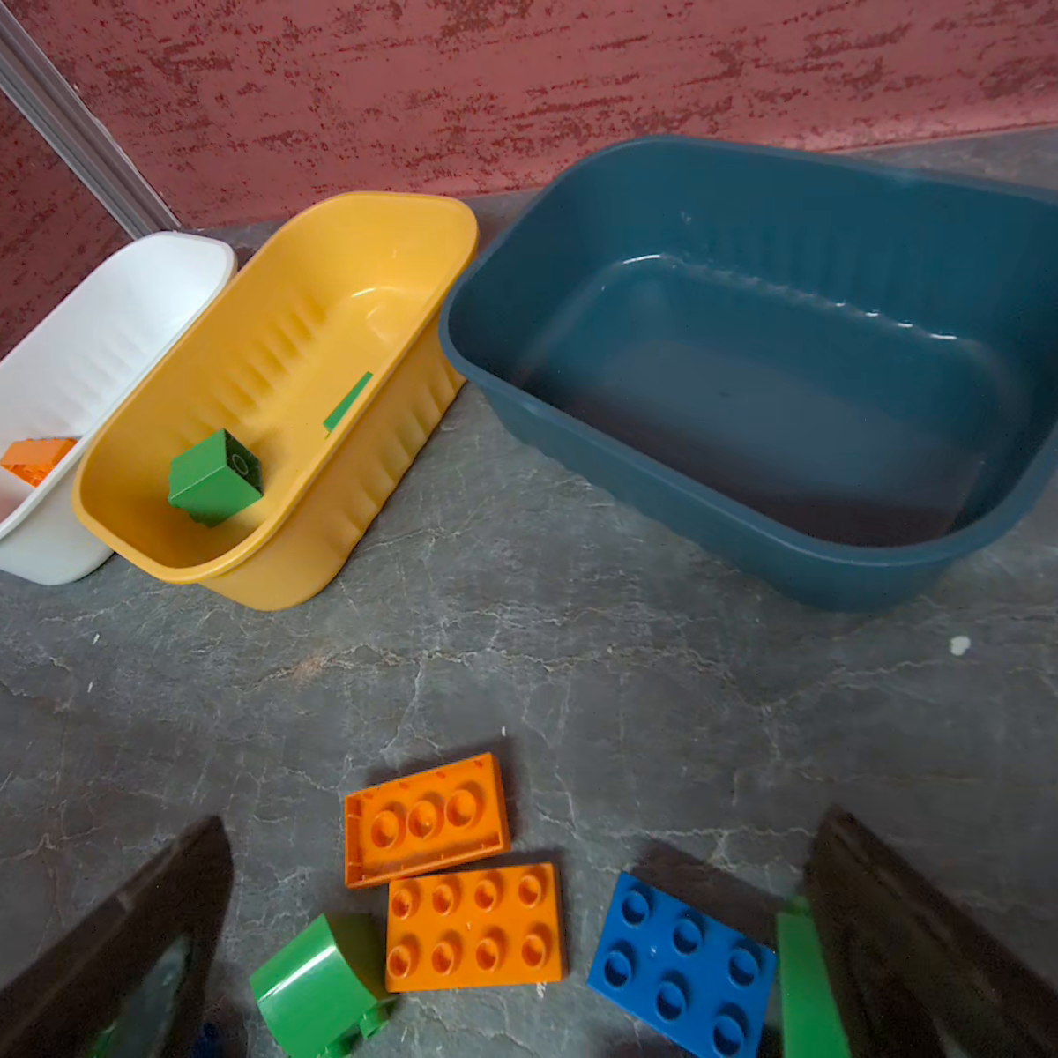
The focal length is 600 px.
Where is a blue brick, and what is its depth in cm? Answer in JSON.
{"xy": [683, 972], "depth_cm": 17.7}
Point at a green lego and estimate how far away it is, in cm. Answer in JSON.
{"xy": [213, 472], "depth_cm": 33.5}
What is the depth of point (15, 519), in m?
0.320
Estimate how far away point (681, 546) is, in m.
0.264
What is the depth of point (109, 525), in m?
0.303
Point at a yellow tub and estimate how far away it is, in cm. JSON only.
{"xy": [324, 314], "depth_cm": 42.3}
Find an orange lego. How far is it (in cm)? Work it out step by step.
Location: (472, 927)
Edge pixels: (387, 936), (559, 922)
Span in pixels = √((559 − 387)² + (936 − 922)²) = 173 px
True span ≈ 6.4 cm
Depth = focal length × true span ÷ span in pixels = 600 × 6.4 ÷ 173 = 22.2 cm
